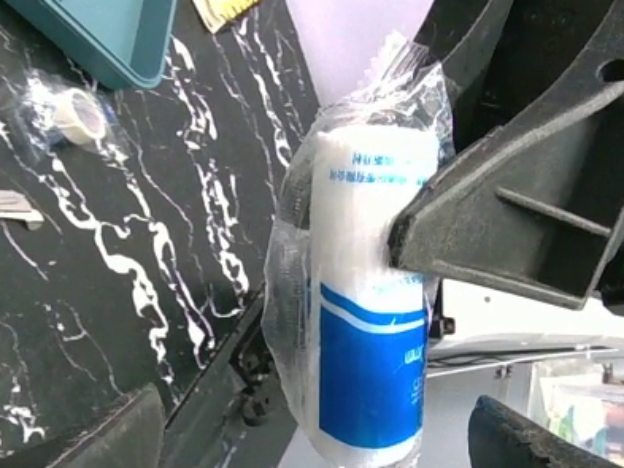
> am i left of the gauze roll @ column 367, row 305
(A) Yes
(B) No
A
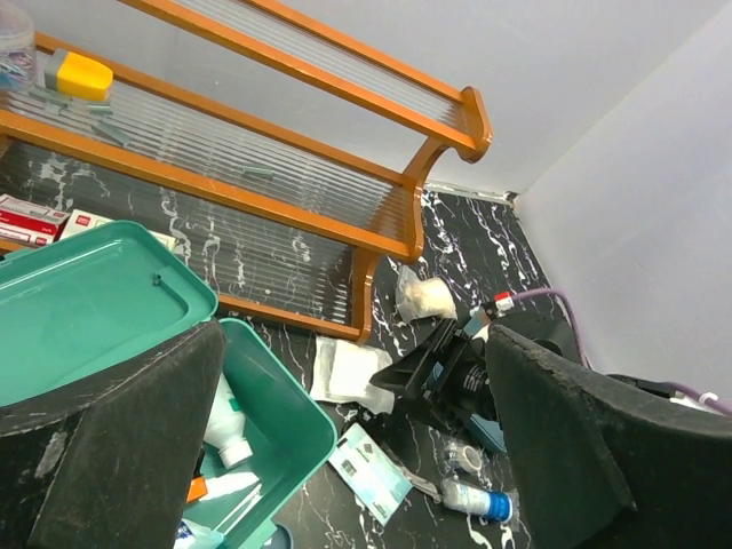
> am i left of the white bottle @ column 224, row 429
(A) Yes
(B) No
B
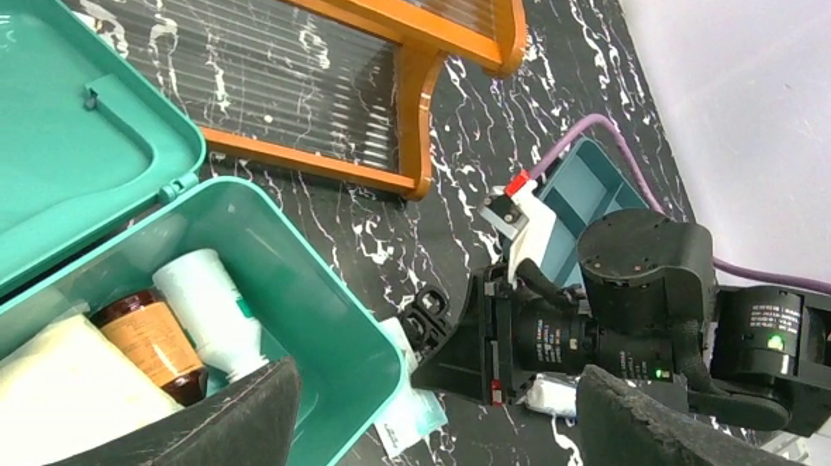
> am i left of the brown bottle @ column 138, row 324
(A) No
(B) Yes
A
